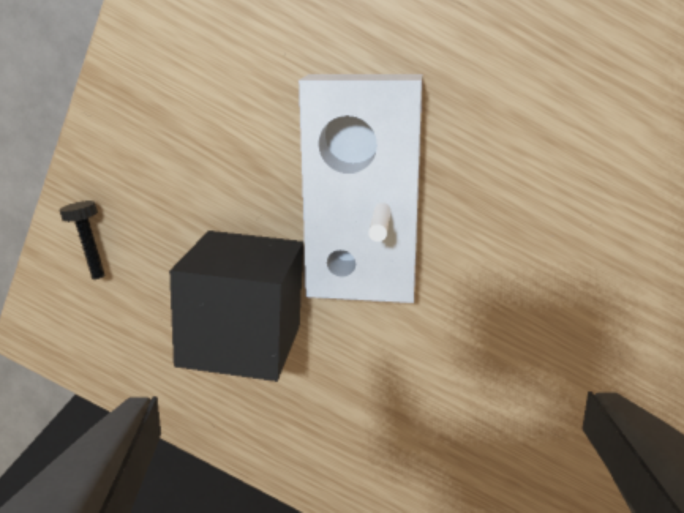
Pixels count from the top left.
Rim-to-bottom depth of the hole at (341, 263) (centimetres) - 2.1 cm
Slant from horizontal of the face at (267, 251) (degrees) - 90°
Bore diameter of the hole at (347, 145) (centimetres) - 2.8 cm
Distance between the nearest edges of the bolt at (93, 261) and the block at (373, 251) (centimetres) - 12.1 cm
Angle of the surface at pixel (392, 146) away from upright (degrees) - 90°
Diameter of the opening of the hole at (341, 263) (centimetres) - 1.5 cm
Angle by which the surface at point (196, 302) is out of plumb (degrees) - 90°
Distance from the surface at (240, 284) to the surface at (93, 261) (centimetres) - 11.0 cm
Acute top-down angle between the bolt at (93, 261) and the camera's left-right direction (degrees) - 82°
